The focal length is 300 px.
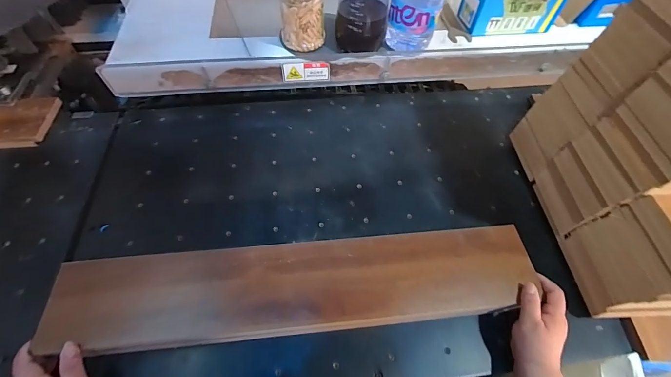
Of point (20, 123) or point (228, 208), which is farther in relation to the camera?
point (20, 123)

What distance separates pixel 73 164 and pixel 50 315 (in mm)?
335

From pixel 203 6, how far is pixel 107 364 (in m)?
0.776

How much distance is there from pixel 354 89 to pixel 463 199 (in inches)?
26.81

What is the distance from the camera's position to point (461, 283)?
43.8 centimetres

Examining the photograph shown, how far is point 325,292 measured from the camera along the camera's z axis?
424 millimetres

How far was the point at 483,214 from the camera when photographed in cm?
56.6

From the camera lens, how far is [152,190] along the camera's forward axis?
56.9 centimetres

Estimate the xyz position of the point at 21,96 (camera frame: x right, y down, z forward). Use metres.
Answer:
(-0.731, -0.215, 0.698)

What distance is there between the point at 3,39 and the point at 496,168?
3.568ft

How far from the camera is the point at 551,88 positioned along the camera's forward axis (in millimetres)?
532

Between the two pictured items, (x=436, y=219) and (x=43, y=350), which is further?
(x=436, y=219)

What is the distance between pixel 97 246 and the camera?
1.700 feet

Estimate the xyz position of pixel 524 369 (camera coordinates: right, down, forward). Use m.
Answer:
(0.248, 0.238, 0.394)

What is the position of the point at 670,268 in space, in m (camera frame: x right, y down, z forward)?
(0.403, 0.096, 0.361)

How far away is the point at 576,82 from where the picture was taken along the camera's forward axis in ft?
1.597

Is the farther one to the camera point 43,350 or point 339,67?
point 339,67

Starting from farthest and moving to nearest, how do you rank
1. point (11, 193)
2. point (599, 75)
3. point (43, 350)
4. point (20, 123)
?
point (20, 123) > point (11, 193) > point (599, 75) > point (43, 350)

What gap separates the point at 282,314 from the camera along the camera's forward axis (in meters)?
0.416

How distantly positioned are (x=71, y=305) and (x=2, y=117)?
527 millimetres

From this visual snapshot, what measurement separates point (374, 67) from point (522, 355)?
57.8 centimetres

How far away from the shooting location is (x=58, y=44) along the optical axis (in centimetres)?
79.2

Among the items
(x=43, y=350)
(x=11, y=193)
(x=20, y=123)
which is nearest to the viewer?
(x=43, y=350)
